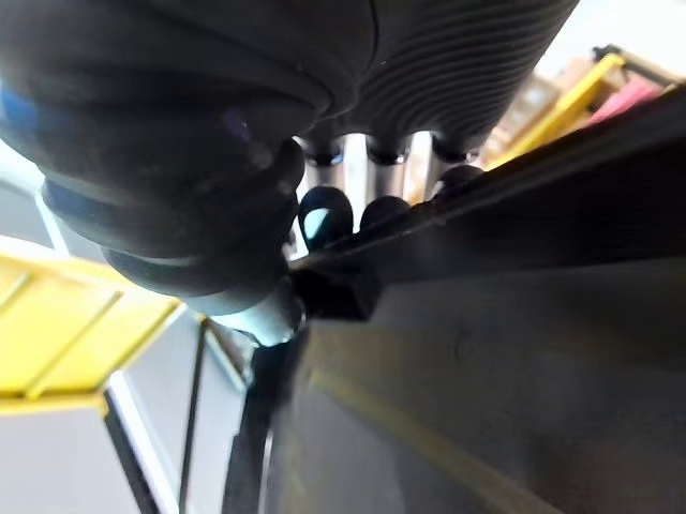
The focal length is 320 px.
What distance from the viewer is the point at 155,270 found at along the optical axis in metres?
0.06

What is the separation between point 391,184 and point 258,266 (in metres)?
0.08

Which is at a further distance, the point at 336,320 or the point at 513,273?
the point at 336,320

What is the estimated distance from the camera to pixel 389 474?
0.09 meters

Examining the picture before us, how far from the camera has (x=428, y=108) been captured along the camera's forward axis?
0.09 m

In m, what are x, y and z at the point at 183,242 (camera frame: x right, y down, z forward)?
(-0.027, -0.005, 0.058)

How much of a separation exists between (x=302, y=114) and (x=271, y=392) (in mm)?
116

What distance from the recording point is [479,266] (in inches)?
2.84

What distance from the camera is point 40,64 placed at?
0.04m

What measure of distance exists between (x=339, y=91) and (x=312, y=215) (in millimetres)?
55

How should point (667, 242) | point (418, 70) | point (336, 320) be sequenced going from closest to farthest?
point (667, 242), point (418, 70), point (336, 320)

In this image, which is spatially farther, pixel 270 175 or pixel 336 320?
pixel 336 320

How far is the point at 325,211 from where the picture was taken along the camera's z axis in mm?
113

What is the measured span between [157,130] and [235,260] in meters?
0.03

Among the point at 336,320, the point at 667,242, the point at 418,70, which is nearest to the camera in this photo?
the point at 667,242

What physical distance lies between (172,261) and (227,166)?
0.89 inches

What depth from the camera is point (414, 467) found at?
0.264ft

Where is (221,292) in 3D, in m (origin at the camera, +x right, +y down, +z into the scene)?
(-0.026, 0.005, 0.073)

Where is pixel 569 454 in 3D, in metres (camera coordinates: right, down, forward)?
(0.041, 0.032, 0.056)

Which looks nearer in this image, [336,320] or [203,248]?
[203,248]

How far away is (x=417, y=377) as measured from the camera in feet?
0.28

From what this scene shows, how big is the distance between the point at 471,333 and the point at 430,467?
33 mm

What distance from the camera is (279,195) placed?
0.217ft
